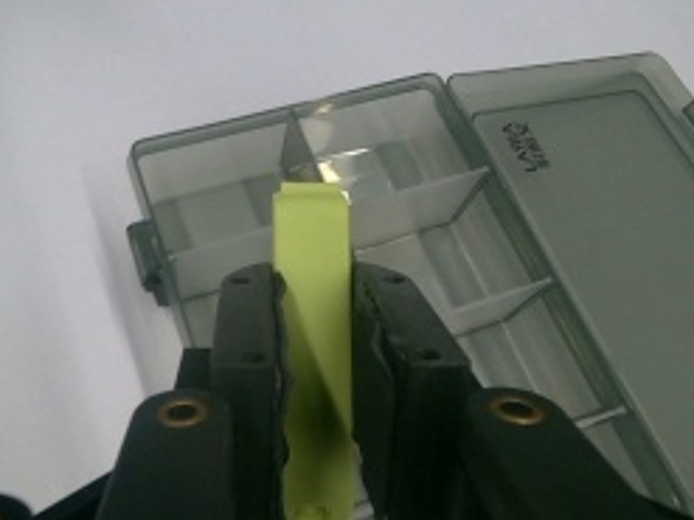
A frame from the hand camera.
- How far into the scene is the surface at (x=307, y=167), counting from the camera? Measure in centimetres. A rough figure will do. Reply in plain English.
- The range from the camera to the surface at (x=307, y=167) is 24 centimetres.
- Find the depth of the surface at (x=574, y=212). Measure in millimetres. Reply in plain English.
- Along the camera's viewing axis, the surface at (x=574, y=212) is 282 millimetres out.
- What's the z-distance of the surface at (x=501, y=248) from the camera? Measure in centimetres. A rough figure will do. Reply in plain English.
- The surface at (x=501, y=248) lies at roughly 27 centimetres from the camera.
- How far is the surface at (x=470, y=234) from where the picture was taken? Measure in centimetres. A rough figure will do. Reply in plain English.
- The camera sees the surface at (x=470, y=234) at a depth of 28 centimetres.
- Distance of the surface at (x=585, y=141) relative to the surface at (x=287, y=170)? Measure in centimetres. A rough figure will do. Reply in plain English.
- The estimated distance from the surface at (x=585, y=141) to the surface at (x=287, y=170) is 14 centimetres.
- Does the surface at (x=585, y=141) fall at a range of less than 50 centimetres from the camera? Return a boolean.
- true
